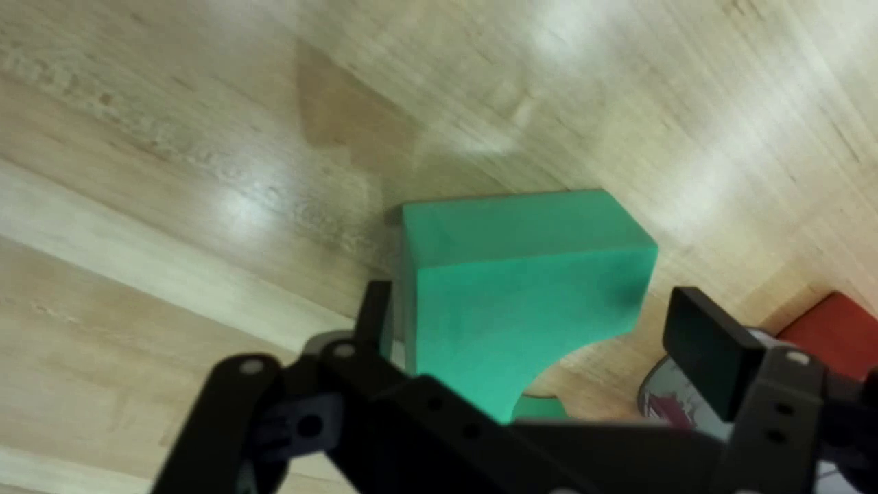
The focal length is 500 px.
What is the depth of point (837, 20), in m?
0.16
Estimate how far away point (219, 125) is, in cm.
14.7
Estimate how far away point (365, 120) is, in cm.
15.4
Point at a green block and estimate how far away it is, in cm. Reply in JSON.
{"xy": [525, 273], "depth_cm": 14.5}
